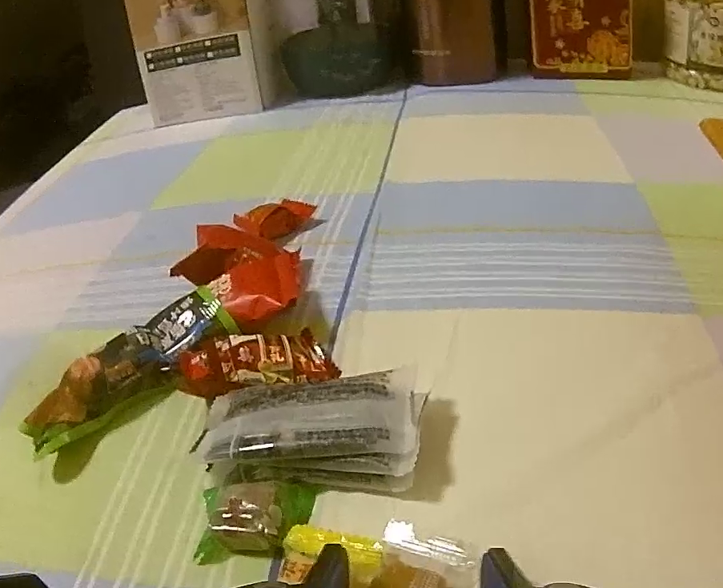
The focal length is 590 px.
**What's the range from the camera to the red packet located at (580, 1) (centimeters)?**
53.0 centimeters

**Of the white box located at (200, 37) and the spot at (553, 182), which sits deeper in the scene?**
the white box located at (200, 37)

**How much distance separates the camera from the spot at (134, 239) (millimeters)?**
407 millimeters

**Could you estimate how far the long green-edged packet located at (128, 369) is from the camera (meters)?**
0.253 meters

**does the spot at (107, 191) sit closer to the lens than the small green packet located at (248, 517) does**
no

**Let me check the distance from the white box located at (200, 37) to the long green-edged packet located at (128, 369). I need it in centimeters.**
44.0 centimeters

